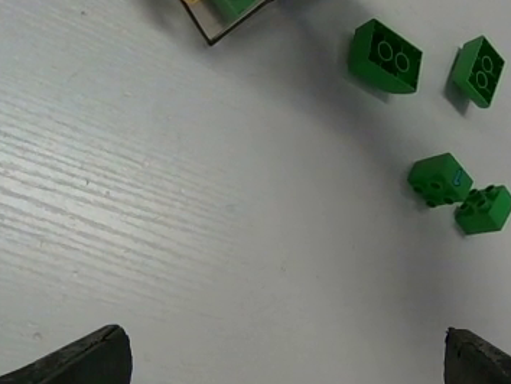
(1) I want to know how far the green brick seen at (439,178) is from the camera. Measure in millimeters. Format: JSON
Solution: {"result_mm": 394}
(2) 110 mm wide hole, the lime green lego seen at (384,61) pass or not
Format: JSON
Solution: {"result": true}
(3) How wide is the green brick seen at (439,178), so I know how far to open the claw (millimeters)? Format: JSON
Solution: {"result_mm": 35}
